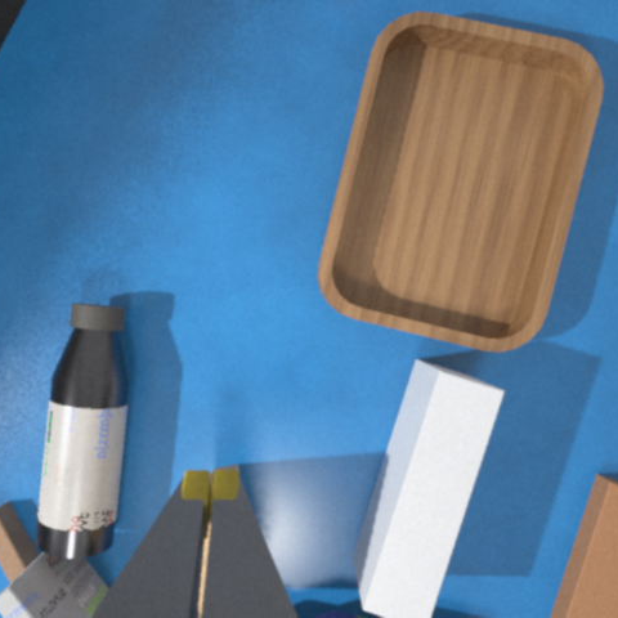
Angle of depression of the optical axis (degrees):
89
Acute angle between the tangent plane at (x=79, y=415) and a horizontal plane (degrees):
7
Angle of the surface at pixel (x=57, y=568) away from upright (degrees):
0
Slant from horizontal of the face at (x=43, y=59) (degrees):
0
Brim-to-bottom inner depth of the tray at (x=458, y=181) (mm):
24
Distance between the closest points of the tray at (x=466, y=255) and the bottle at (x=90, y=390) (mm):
113
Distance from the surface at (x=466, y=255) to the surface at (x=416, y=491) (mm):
138
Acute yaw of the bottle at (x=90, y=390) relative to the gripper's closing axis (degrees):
84
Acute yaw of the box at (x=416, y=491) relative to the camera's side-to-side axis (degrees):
73
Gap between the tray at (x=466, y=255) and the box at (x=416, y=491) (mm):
14
